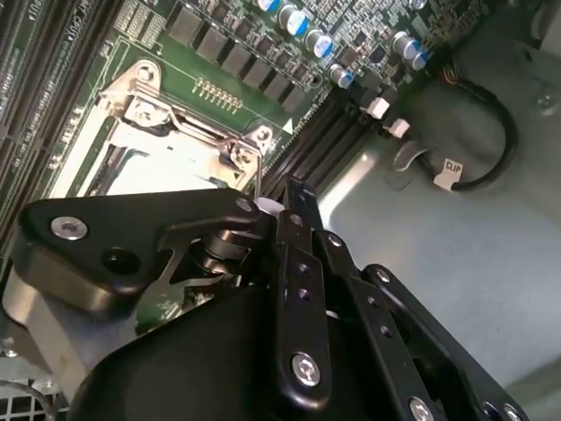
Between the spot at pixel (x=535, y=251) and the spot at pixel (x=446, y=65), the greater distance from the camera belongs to the spot at pixel (x=446, y=65).
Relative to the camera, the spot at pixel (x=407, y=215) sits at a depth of 17.7cm.
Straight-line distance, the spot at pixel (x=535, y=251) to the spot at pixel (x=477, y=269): 2.2cm.
